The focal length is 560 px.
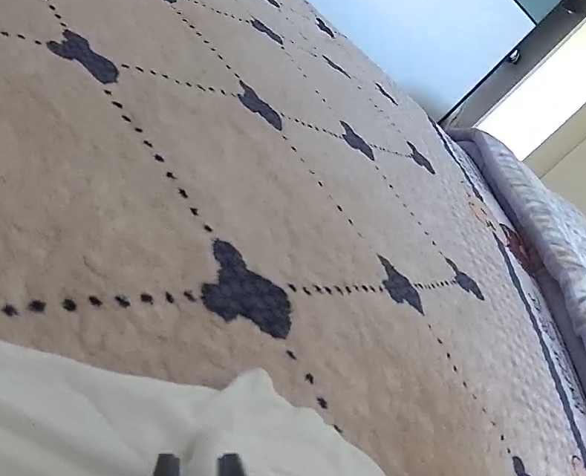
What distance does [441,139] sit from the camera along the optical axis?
1.23 meters

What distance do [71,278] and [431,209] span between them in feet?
1.97

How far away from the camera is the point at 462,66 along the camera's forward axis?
5.813 feet

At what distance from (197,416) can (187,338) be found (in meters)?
0.05

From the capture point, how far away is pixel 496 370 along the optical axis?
529 millimetres

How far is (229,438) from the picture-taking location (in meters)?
0.21

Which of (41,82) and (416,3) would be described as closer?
(41,82)

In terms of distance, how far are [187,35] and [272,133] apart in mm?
159

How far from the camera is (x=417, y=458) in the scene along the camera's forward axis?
0.32m

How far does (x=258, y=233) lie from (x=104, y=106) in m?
0.13

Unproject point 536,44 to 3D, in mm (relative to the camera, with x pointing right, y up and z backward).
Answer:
(857, 692, -1718)

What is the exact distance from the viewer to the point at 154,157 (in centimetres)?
34.4

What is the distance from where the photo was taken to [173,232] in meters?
0.30

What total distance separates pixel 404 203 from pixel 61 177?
1.614 ft

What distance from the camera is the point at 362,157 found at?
0.69 metres

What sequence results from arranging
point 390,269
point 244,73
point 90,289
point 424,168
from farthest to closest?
point 424,168
point 244,73
point 390,269
point 90,289

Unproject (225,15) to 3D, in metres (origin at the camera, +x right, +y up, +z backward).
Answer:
(-0.082, 0.312, -0.726)

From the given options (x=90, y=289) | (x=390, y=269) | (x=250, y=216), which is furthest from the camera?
(x=390, y=269)

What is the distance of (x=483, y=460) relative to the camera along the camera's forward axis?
0.39m

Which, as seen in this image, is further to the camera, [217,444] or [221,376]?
[221,376]

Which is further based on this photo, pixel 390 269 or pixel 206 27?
pixel 206 27

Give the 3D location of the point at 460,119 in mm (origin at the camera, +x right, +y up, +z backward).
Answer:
(599, 432, -1888)

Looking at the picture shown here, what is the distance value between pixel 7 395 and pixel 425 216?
626 mm
